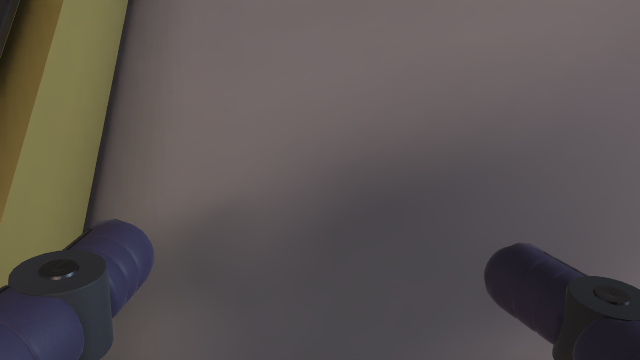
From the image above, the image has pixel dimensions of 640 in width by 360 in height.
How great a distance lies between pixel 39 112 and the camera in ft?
0.818

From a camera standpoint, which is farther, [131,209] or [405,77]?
[405,77]

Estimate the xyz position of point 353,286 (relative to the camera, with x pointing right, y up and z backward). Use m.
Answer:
(0.015, -0.048, -0.257)

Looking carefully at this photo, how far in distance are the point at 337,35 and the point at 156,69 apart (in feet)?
0.360

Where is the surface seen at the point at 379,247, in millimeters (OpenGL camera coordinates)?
(28, -31, -266)

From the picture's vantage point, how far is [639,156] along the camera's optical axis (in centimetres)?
27.5

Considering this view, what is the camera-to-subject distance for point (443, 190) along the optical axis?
0.910 feet

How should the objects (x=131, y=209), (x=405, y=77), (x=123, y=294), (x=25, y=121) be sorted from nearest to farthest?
(x=123, y=294), (x=25, y=121), (x=131, y=209), (x=405, y=77)

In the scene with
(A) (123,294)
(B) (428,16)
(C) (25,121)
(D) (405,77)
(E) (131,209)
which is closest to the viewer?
(A) (123,294)

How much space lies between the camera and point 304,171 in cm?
29.2

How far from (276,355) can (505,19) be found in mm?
226

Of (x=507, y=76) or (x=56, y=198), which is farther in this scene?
(x=507, y=76)

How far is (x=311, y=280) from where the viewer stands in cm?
26.1

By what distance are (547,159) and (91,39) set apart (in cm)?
24.3

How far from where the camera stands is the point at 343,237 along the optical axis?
0.887 feet

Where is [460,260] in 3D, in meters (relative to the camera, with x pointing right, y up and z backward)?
(0.063, -0.036, -0.258)

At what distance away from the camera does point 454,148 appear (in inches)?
11.38

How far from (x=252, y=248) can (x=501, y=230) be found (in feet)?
0.381

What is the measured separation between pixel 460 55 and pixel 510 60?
2.7 cm

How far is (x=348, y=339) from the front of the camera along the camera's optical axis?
24.5cm

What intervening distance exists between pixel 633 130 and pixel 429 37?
0.118 m

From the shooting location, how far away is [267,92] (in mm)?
323

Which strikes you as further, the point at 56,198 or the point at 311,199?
the point at 311,199
